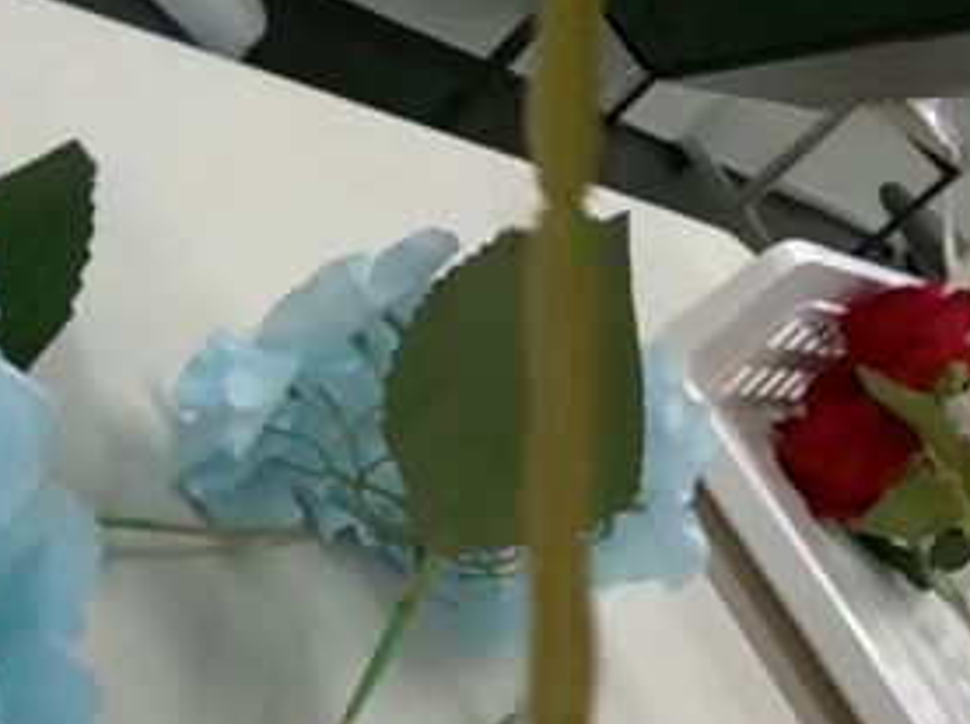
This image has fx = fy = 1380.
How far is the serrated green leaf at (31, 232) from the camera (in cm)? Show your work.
True span ≈ 3.9 cm
Edges: (12, 171), (62, 328)
Span in pixels = √((62 - 12)² + (328 - 171)²) = 165 px
Depth = focal length × true span / span in pixels = 1380 × 3.9 / 165 = 32.6 cm
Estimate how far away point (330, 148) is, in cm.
65.5
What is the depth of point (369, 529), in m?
0.446
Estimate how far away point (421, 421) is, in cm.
39.9
